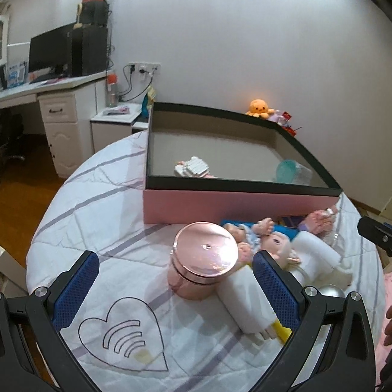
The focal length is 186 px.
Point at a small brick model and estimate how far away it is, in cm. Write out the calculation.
Pixel: (192, 167)
Edges: (175, 165), (208, 167)
Apparent size = √((208 − 175)² + (167 − 165)²) = 33 px
Real size ≈ 4.0 cm
Depth = focal length × real size / apparent size = 186 × 4.0 / 33 = 22.5 cm
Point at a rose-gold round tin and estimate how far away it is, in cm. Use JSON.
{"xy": [202, 259], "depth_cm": 11.3}
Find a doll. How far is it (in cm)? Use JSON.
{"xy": [278, 241], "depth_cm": 14.7}
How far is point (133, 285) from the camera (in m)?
0.14
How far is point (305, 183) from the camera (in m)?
0.20
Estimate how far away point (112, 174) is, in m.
0.23
